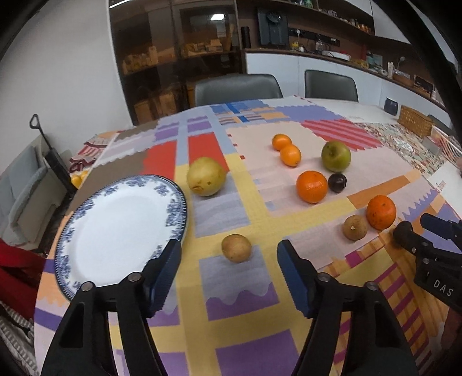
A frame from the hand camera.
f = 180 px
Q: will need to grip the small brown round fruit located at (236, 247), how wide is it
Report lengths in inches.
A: approximately 1.0 inches
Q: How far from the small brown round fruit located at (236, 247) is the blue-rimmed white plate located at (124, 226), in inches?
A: approximately 5.8 inches
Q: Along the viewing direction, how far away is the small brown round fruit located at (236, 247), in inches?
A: approximately 5.8 inches
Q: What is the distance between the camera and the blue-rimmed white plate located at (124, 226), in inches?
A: approximately 7.7 inches
